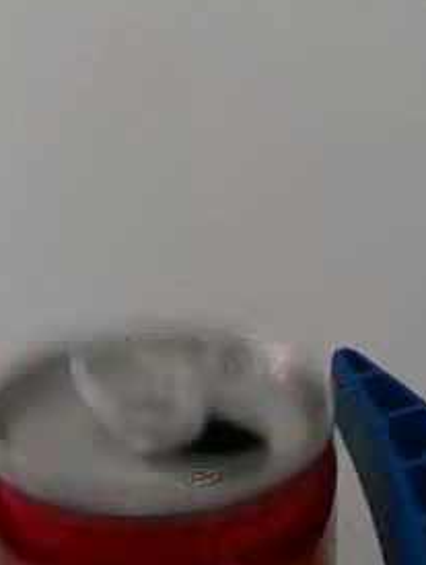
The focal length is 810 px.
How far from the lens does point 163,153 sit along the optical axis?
0.939 ft

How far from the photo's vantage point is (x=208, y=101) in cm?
27.7

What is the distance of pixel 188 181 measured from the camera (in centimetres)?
28.9

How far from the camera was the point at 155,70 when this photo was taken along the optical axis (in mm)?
277

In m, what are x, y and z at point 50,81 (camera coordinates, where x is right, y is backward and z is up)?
(-0.059, -0.285, 0.073)

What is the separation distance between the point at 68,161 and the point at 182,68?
55 mm

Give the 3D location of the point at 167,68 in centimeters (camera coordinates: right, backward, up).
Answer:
(-1.6, -27.6, 7.5)

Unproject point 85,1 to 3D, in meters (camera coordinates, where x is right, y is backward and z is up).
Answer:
(-0.045, -0.273, 0.099)

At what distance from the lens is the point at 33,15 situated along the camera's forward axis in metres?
0.278

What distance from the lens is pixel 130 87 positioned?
0.919ft

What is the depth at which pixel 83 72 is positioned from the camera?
0.924ft

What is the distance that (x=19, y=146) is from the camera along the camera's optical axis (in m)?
0.295

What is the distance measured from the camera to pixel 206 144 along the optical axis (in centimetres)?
28.3
